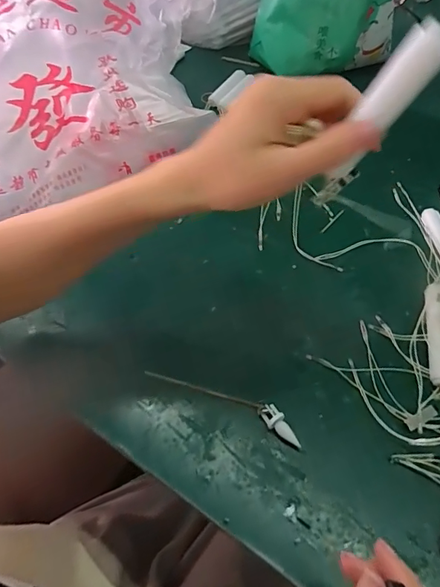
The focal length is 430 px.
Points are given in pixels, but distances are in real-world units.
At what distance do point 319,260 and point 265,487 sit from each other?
21.4cm

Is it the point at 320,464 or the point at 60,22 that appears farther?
the point at 60,22

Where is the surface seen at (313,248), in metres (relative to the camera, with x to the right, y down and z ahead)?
(0.102, -0.051, 0.452)

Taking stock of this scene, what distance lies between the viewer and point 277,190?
22.6 centimetres

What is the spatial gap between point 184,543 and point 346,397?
349mm

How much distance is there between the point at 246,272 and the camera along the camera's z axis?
44.3cm

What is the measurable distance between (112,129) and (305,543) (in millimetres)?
404

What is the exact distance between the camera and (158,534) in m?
0.608

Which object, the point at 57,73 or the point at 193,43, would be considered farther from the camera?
the point at 193,43

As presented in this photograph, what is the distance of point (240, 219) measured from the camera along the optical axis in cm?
48.0

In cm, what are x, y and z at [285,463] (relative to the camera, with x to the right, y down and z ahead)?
(5.2, 12.3, 34.8)

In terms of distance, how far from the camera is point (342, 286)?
16.74 inches

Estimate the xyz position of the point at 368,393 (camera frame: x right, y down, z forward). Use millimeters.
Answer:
(124, 79, 365)

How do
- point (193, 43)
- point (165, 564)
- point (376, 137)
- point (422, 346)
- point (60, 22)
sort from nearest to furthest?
1. point (376, 137)
2. point (422, 346)
3. point (60, 22)
4. point (165, 564)
5. point (193, 43)

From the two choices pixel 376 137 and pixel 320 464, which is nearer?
pixel 376 137

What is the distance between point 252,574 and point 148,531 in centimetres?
13.8

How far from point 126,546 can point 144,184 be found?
50.2 centimetres

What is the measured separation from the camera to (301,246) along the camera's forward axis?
0.454 metres

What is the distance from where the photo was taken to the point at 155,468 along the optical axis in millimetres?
345

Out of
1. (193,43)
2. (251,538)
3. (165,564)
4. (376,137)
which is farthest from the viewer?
(193,43)

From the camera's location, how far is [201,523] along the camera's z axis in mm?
614

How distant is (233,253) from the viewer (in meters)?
0.457

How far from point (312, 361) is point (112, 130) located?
0.311 meters
